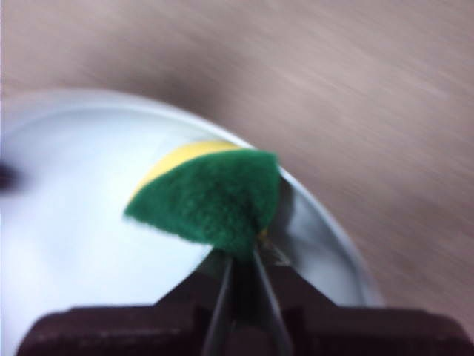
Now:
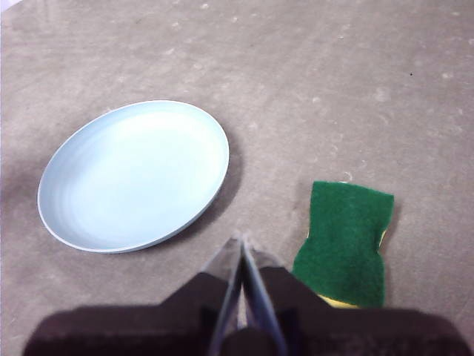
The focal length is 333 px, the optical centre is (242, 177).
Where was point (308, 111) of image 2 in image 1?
[433, 113]
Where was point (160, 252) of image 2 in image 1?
hidden
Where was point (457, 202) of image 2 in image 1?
out of view
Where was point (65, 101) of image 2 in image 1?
[101, 38]
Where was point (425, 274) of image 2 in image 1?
out of view
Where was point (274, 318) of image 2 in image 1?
on the gripper
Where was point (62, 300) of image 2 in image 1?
hidden
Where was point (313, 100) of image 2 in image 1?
[442, 94]
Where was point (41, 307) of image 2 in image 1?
hidden
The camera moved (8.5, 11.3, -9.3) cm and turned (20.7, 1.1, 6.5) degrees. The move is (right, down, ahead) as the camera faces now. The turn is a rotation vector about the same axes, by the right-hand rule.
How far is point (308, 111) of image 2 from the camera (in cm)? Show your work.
Match in image 1: (433, 113)
Lens distortion: small
Without the rotation = (433, 113) rotated by (-20.7, -1.1, -6.5) degrees = (420, 214)
Shift in x = 420 − 308 = 112 px
Pixels from centre = 420 − 242 = 178 px
Depth = (focal length × move right − pixels from centre × move ahead) ÷ shift = (333 × 8.5 − 178 × (-9.3)) ÷ 112 = (2830.5 − (-1655.4)) ÷ 112 = 4485.9 ÷ 112 = 40.1 cm
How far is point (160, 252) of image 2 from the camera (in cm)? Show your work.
Match in image 1: hidden, so can't triangulate
Estimated depth ≈ 31.4 cm
